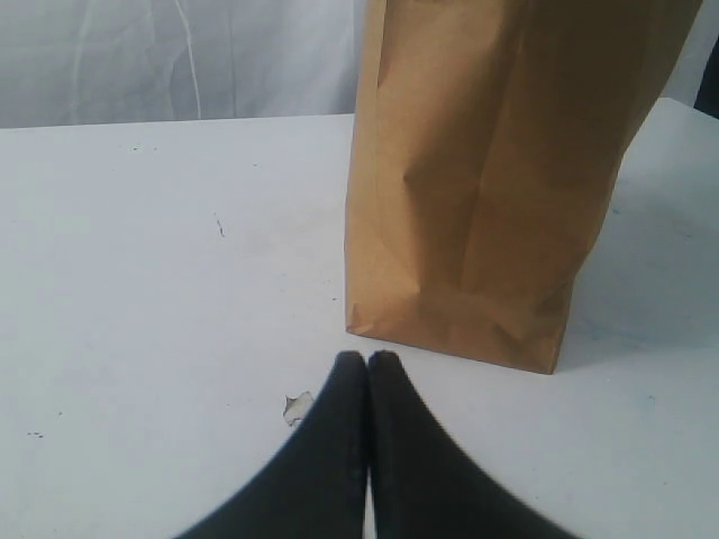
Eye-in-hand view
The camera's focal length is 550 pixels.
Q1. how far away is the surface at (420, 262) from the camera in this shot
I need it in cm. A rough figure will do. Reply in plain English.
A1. It's about 32 cm away.

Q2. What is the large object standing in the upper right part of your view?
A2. a brown paper bag

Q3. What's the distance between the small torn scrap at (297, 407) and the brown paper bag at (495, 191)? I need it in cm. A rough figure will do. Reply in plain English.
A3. About 16 cm.

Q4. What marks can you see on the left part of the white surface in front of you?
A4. There are a few small dark scuffs and specks on the otherwise plain white surface.

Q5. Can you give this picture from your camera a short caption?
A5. Paper bag on a scuffed white table

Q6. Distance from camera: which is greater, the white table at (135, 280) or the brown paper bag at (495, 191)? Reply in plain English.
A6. The white table, I'd say.

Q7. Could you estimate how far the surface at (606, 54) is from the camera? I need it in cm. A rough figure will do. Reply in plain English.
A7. Close to 25 cm.

